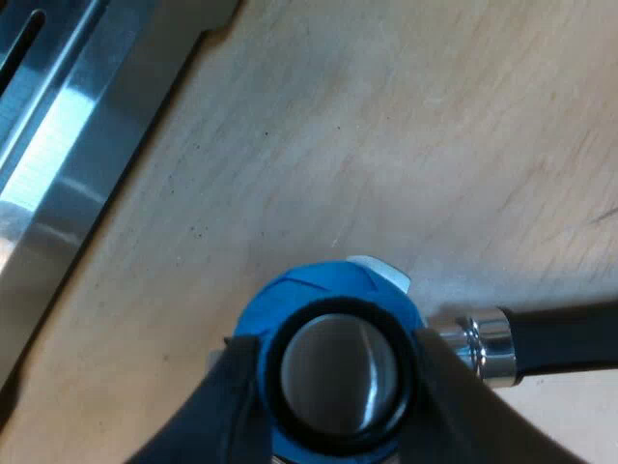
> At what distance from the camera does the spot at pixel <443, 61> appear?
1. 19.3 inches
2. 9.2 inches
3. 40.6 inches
2.
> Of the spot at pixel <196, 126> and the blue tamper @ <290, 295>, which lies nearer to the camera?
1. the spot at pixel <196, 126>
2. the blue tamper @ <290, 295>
2.
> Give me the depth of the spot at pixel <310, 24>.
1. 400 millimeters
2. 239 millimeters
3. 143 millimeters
2.
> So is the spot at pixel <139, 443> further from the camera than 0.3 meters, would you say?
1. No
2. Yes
1.
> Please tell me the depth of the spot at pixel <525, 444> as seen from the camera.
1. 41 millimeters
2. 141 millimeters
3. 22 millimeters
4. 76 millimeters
4.
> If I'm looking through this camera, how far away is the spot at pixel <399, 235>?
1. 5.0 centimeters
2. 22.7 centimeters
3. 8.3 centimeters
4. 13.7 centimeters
2.
